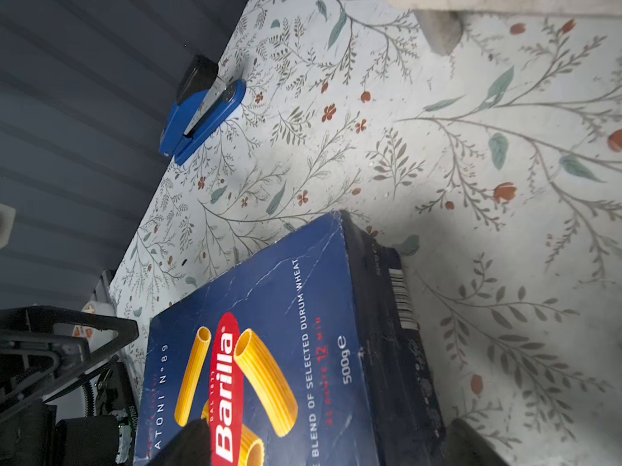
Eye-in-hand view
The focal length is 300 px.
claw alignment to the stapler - 153 millimeters left / 88 millimeters up.
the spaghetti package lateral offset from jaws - 19 millimeters left.
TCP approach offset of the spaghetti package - 55 millimeters.
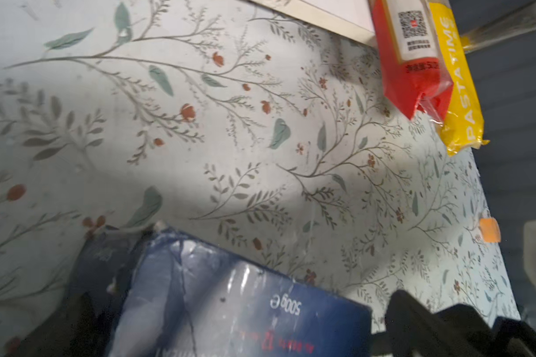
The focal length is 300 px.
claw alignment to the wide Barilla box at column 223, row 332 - 5 millimeters left / 17 millimeters down.
